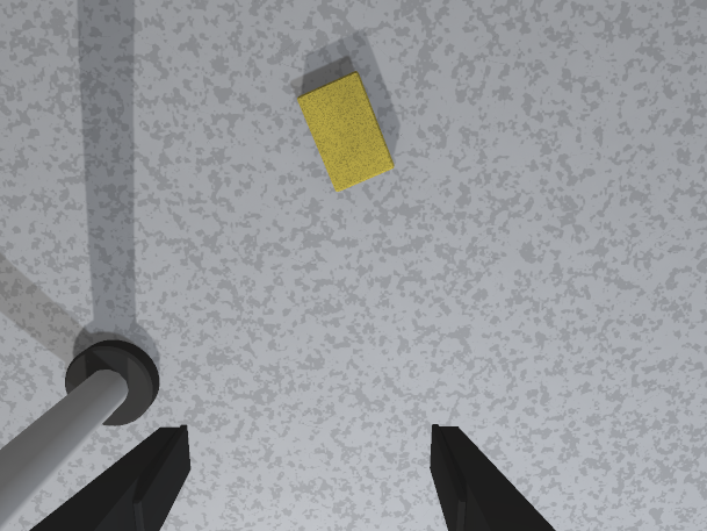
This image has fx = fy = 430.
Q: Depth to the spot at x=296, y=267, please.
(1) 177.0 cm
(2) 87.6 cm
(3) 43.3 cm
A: 3
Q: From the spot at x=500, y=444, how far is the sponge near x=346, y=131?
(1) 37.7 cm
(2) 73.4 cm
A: 1
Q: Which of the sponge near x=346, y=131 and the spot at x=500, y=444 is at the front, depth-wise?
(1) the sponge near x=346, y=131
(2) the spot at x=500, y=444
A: 1
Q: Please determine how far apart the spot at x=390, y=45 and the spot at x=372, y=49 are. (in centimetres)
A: 1.7 cm
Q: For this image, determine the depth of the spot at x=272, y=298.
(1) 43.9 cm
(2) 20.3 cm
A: 1
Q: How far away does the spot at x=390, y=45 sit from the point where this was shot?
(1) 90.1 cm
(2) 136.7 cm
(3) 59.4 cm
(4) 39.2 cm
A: 4
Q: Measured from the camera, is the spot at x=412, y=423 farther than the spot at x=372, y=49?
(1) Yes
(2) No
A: 1
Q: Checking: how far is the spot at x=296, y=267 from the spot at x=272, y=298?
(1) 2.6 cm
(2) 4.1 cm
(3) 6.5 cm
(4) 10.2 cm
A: 2
